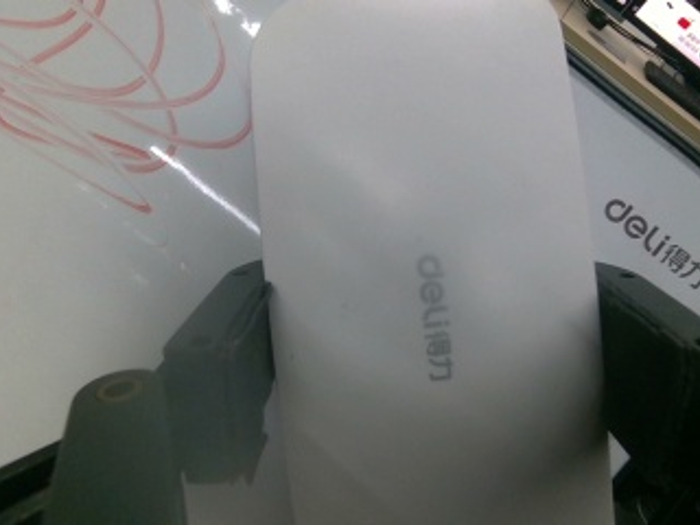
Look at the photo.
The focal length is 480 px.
What is the distance between the camera and the surface at [55, 208], in metres?
0.126 m
Estimate how far the surface at [381, 162] lies from the surface at [14, 117] in the physical scene. Answer in metres.
0.101 m
The surface at [14, 117] is how far from the camera, in metres?
0.127 m
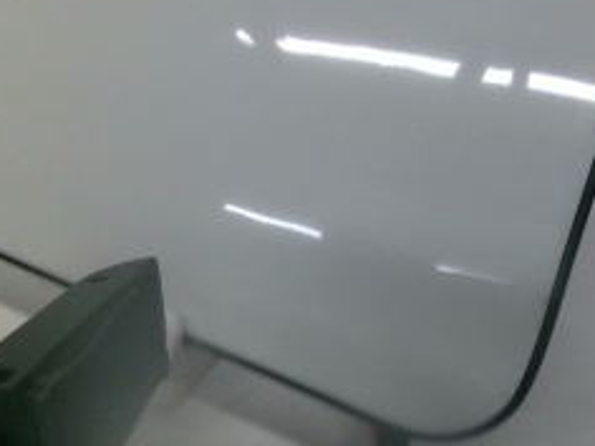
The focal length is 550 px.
What is the distance between the camera and the surface at [485, 258], in metres?
0.149 m
Estimate how far the surface at [485, 258] lies from the surface at [513, 51] in the physical scene. Answer in metres.
0.057 m
The surface at [513, 51] is how far from the camera, in metres?
0.144 m
